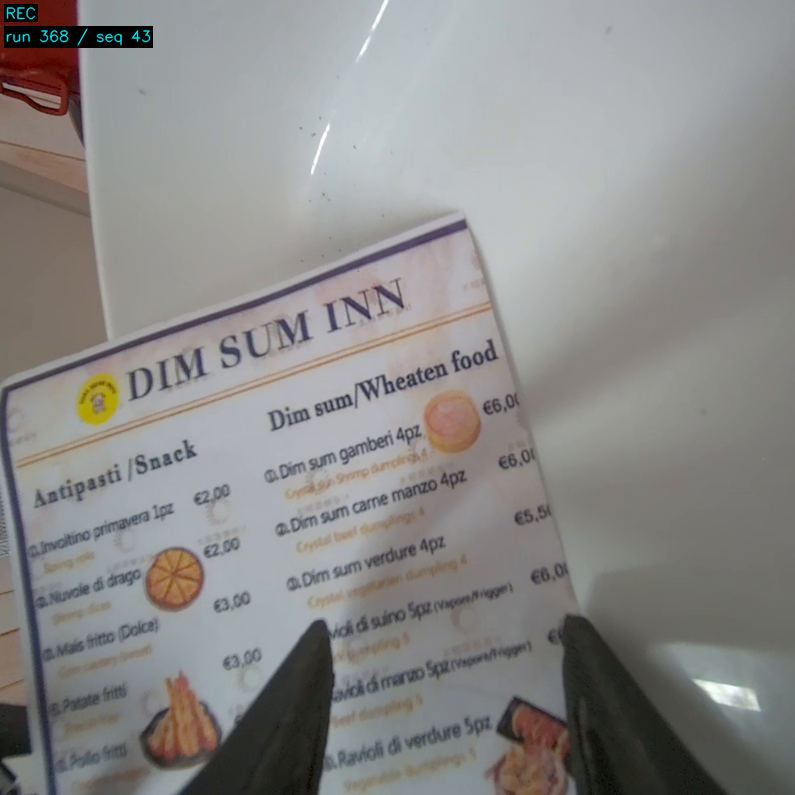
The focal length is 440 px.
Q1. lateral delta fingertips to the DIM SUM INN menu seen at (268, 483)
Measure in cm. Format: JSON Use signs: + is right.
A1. {"right_cm": -4.7}

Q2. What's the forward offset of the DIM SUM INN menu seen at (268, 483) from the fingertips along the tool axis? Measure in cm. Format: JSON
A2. {"value_cm": 2.9}

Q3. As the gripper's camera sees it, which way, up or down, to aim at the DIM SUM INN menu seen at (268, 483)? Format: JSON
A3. {"value": "up"}

